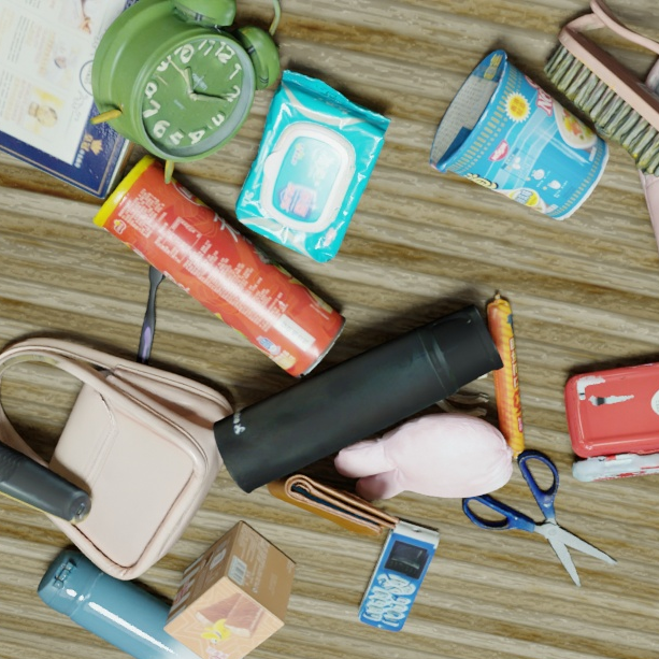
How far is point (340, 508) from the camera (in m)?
0.883
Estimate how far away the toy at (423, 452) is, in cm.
89.4
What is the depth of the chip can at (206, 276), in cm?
82.4
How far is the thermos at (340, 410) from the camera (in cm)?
84.0
